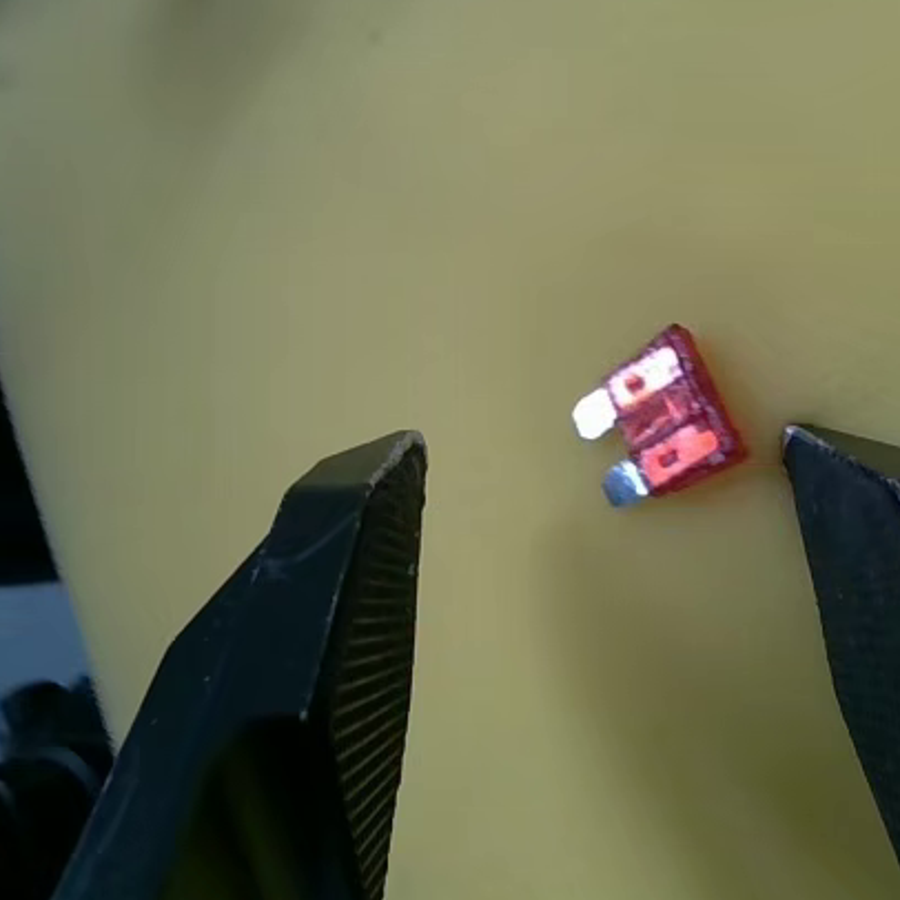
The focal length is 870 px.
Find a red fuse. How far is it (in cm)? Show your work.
Pixel: (659, 397)
Endpoints: (624, 363), (684, 487)
Size in pixels = sqrt((684 - 624)**2 + (487 - 363)**2) = 138 px
Physical size ~ 1.7 cm
Depth = focal length * physical size / size in pixels = 870 * 1.7 / 138 = 10.7 cm
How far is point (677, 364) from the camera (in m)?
0.104
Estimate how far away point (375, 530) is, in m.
0.081
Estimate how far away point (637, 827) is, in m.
0.094
